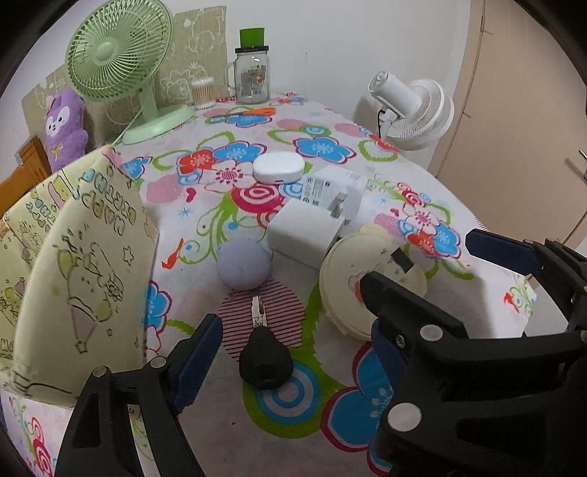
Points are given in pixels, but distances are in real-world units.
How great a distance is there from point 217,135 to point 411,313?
35.3 cm

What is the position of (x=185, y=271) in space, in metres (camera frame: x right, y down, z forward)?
(-0.084, 0.012, 0.158)

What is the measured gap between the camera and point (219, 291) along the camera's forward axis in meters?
0.150

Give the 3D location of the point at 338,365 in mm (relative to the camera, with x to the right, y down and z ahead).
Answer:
(26, 66, 123)

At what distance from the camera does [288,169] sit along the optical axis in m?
0.212

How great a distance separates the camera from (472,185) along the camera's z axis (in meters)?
0.844

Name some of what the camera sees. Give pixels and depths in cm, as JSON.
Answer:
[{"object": "lilac ball", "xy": [243, 264], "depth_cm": 15.0}, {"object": "black car key", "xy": [264, 358], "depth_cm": 11.9}, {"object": "white puck", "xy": [278, 169], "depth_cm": 21.2}]

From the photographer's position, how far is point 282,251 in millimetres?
167

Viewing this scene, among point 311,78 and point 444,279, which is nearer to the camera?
point 444,279

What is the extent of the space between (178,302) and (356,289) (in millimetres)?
121

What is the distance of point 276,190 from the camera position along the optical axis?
0.215m

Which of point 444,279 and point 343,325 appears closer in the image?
point 343,325

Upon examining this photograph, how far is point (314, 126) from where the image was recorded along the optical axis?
327 millimetres

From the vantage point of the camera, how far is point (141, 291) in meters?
0.130

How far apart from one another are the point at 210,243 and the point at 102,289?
0.325 ft

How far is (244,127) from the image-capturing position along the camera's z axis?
31.9 centimetres

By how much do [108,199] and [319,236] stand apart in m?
0.141

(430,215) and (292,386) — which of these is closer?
(292,386)
